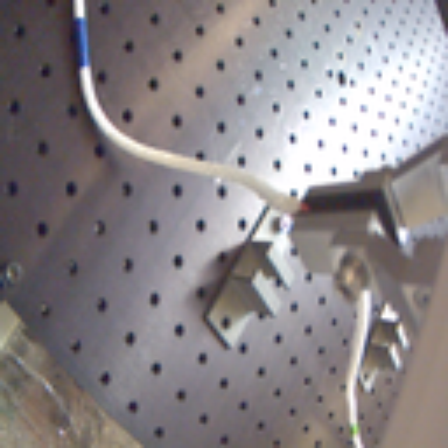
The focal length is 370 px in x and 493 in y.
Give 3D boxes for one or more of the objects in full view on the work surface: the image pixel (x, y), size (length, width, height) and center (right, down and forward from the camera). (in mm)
1. gray metal bracket: [260, 271], [83, 43, 29], [27, 32, 261] mm

